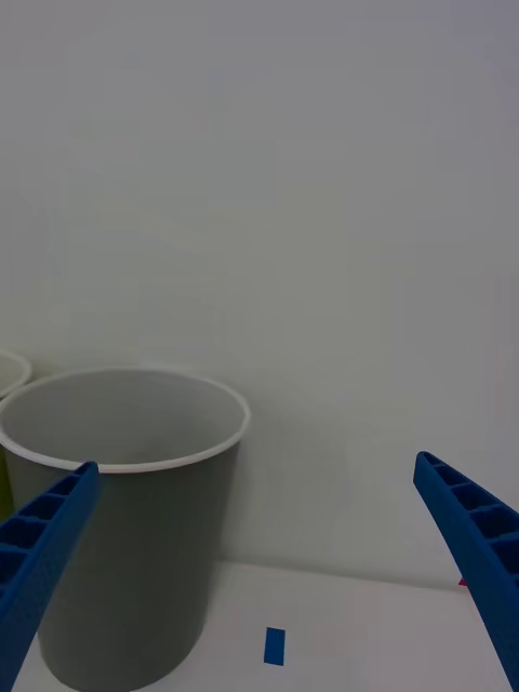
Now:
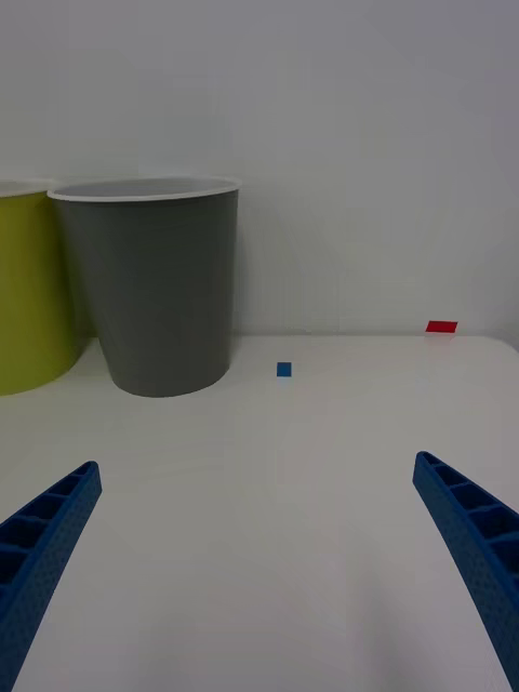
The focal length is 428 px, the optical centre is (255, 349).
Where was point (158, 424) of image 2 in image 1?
out of view
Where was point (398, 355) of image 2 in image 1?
[425, 631]
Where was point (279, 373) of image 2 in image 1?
[268, 655]
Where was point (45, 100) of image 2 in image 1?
[36, 271]
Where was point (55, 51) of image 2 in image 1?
[58, 226]
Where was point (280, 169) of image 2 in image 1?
[299, 380]
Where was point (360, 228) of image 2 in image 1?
[388, 457]
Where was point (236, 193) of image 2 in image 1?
[240, 435]
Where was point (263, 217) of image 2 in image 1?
[271, 430]
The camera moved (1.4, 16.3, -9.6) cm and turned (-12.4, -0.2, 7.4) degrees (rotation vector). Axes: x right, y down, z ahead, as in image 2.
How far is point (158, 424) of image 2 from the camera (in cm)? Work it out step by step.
Same point in image 1: out of view, so can't triangulate
Depth by eye ≈ 45.6 cm
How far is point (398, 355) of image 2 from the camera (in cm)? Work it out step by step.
Same point in image 1: (425, 631)
Lens distortion: too large to triangulate
Depth by eye ≈ 59.2 cm
